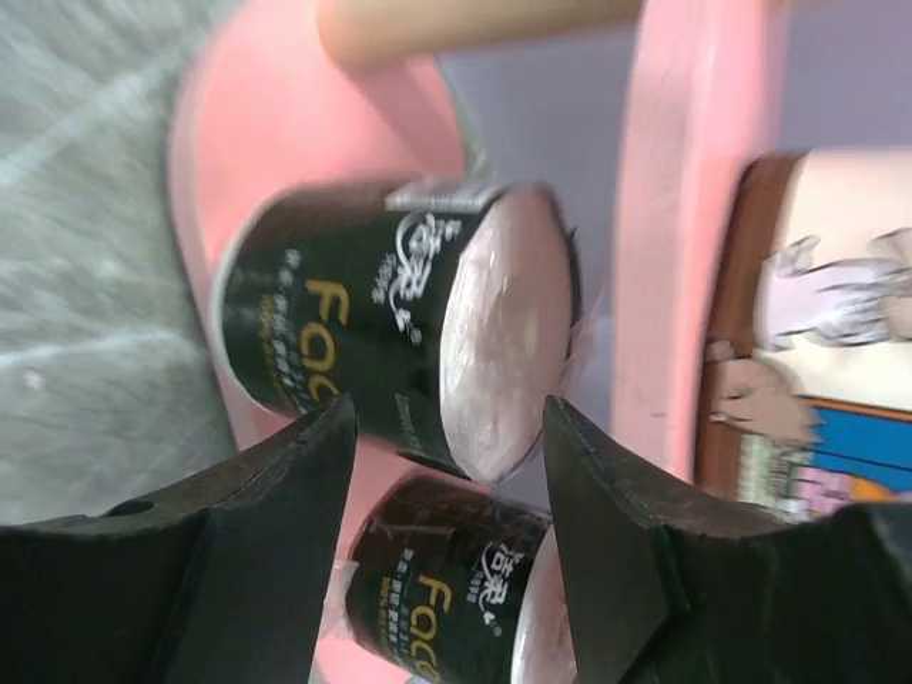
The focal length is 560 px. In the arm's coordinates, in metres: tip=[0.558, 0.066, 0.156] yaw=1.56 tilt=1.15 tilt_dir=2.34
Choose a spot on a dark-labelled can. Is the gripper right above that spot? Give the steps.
Dark-labelled can: pixel (422, 298)
Spot straight below the gripper: (398, 398)
Error right in the picture ≈ 0.005 m
Error up in the picture ≈ 0.029 m
Picture right, in the arm's axes = (cos(yaw), sin(yaw)) = (cos(1.56), sin(1.56)) = (0.011, 1.000)
Picture up, in the arm's axes = (-sin(yaw), cos(yaw)) = (-1.000, 0.011)
Move = error right × picture right + error up × picture up = 0.005 × (0.011, 1.000) + 0.029 × (-1.000, 0.011) = (-0.029, 0.005) m
Goal = tip + move = (0.558, 0.066) + (-0.029, 0.005) = (0.529, 0.071) m
Distance to move = √((-0.029)² + 0.005²) = 0.029 m
Lined up (within 0.02 m)? 0.029 ≥ 0.02, so no
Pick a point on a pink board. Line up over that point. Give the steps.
Pink board: pixel (271, 120)
Spot straight below the gripper: (398, 398)
Error right in the picture ≈ 0.034 m (measured in the arm's xy plane; from this camera angle, the point appears left of the landing spot)
Error up in the picture ≈ 0.090 m
Picture right, in the arm's axes = (cos(yaw), sin(yaw)) = (cos(1.56), sin(1.56)) = (0.011, 1.000)
Picture up, in the arm's axes = (-sin(yaw), cos(yaw)) = (-1.000, 0.011)
Move = error right × picture right + error up × picture up = 0.034 × (0.011, 1.000) + 0.090 × (-1.000, 0.011) = (-0.090, 0.035) m
Goal = tip + move = (0.558, 0.066) + (-0.090, 0.035) = (0.468, 0.101) m
Distance to move = √((-0.090)² + 0.035²) = 0.097 m
Lined up before moving (within 0.02 m)? 0.097 ≥ 0.02, so no
